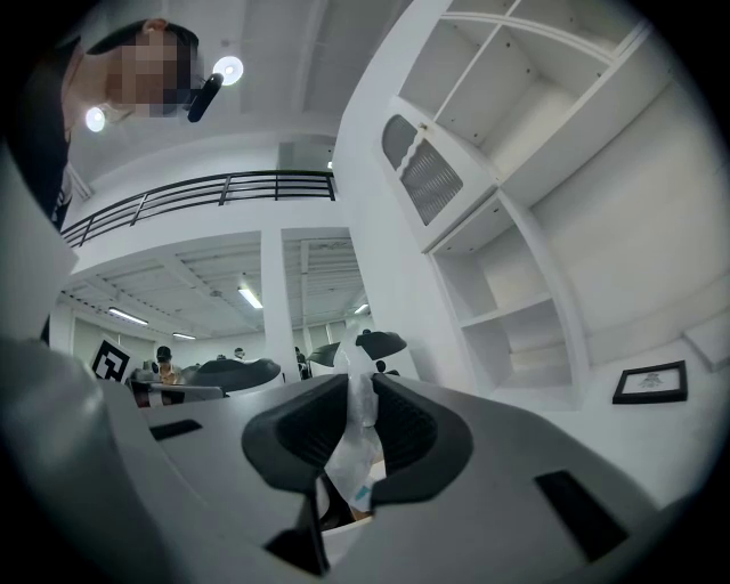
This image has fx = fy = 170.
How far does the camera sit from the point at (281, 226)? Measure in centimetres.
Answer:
174
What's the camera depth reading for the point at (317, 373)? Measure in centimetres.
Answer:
78
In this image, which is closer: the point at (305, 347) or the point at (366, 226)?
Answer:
point at (366, 226)
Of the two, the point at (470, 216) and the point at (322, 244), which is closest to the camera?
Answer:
point at (470, 216)
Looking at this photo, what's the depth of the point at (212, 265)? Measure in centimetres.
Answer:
218
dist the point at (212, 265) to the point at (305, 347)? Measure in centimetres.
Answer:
416
